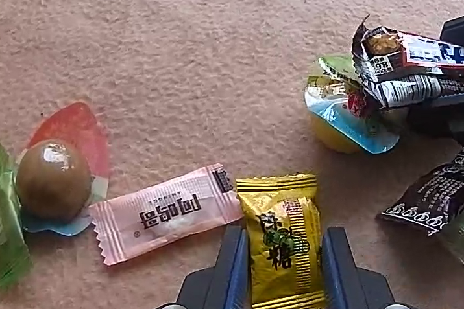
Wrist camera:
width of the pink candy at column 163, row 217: 0.019 metres
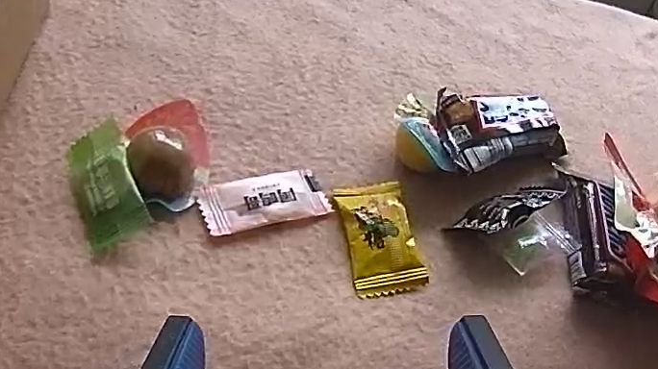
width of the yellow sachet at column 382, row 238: 0.026 metres
